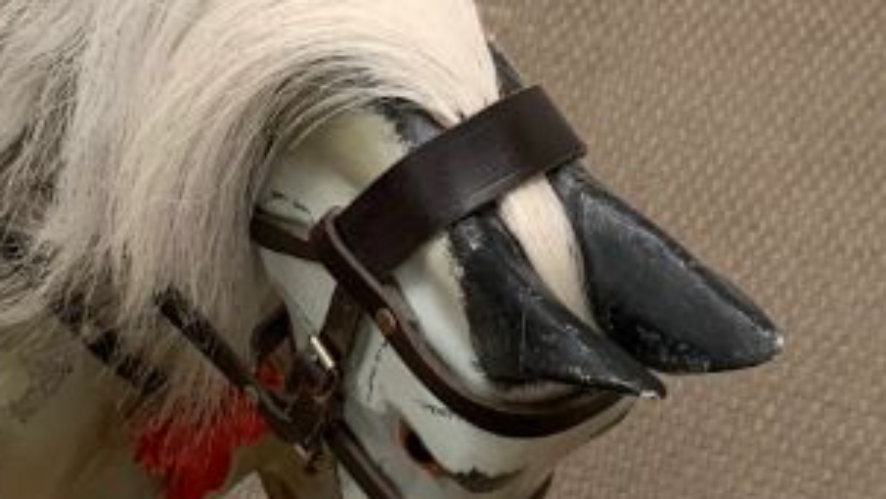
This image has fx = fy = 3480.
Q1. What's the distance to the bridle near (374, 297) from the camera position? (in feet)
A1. Around 5.4 feet.

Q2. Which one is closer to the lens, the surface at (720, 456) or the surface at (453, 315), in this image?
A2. The surface at (453, 315) is closer to the camera.

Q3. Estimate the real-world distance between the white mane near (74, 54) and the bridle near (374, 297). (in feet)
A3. I get 0.7 feet.

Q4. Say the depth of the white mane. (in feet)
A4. Close to 5.8 feet.

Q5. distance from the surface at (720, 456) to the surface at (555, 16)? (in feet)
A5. Straight line: 1.6 feet.

